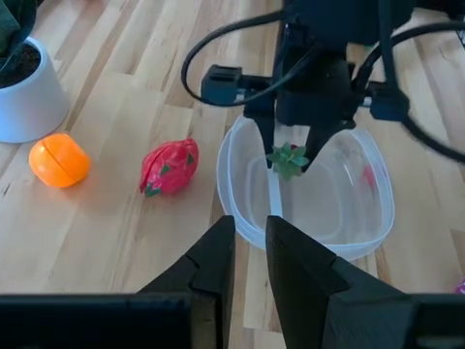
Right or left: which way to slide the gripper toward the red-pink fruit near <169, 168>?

Left.

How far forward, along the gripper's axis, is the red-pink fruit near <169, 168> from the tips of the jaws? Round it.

Approximately 19cm.

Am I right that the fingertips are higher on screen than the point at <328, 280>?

Yes.

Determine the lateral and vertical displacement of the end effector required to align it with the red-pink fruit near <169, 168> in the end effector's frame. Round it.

7cm left; 4cm down.

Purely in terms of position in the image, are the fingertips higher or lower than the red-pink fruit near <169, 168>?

Lower.

